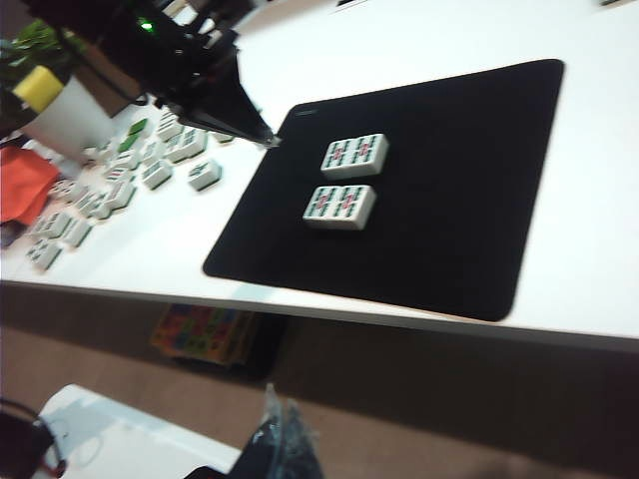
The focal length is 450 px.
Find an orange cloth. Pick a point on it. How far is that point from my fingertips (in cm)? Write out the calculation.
Where the fingertips would meet: at (282, 414), depth ≈ 9.6 cm
Orange cloth: at (27, 177), depth ≈ 95.3 cm
Forward = object depth − fingertip depth = 95.3 − 9.6 = 85.7 cm
Right of the fingertips ≈ -61.4 cm
Down from the fingertips ≈ -16.5 cm
Straight-line distance = √(forward² + right² + down²) = √(85.7² + (-61.4)² + (-16.5)²) = 106.7 cm
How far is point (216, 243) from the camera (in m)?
0.57
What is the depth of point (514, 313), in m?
0.33
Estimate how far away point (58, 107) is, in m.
0.90
